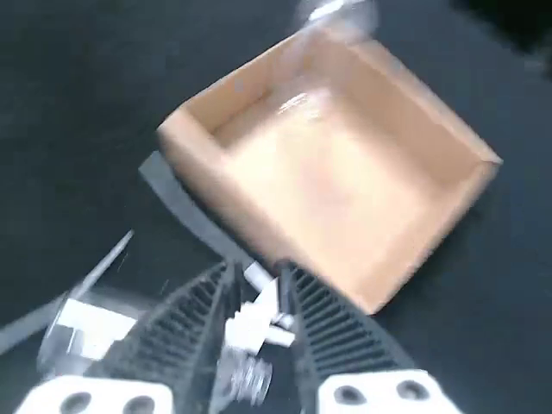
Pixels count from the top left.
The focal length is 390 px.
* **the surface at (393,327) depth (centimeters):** 25.7
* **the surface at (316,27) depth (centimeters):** 27.0
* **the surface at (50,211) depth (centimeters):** 23.0
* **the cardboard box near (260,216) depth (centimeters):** 20.9
